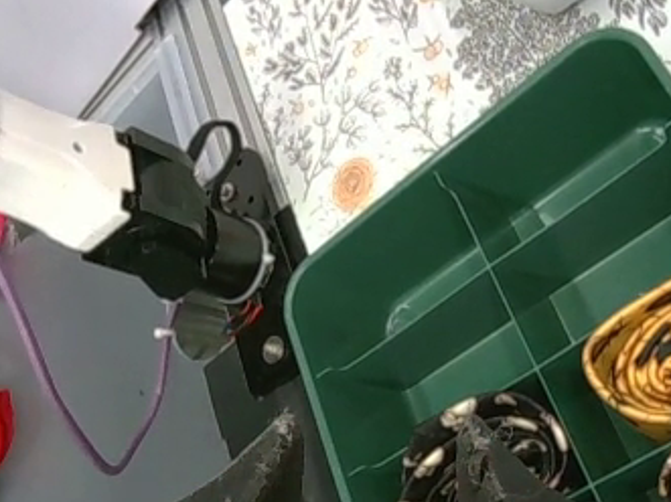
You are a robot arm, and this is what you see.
Relative to where the hand is now, is the green tray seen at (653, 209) left or right?
right

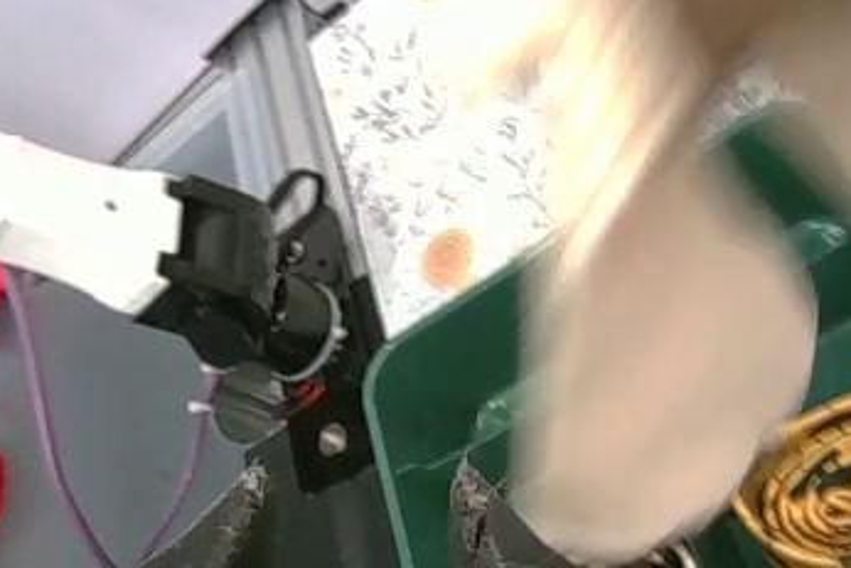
Relative to where the hand is now, is the green tray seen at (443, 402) left or right?
right

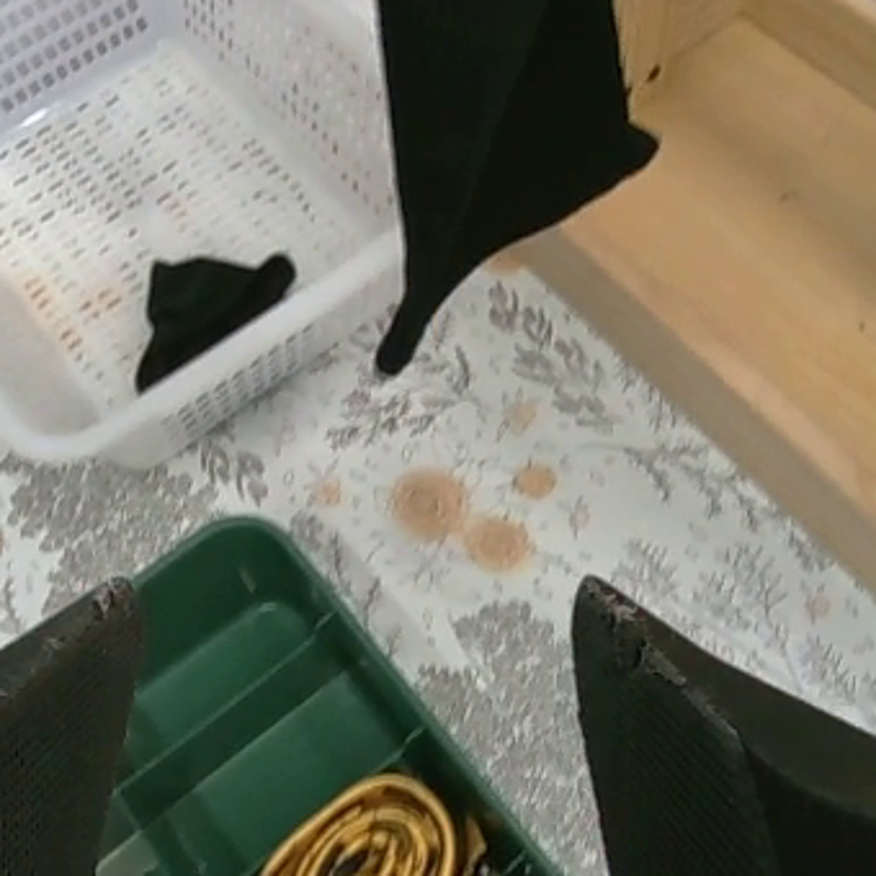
Relative to where the hand is now, is the green tray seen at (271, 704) left or right?
left

